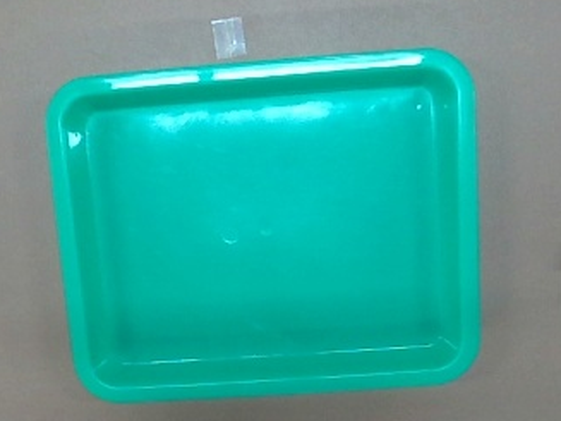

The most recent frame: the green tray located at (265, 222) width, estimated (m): 0.335
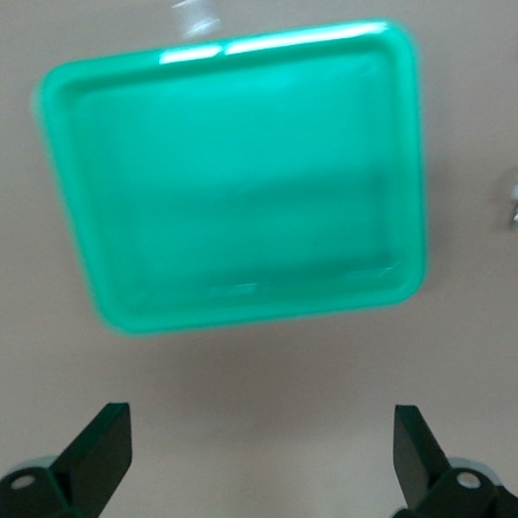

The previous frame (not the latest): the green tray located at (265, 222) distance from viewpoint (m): 0.566
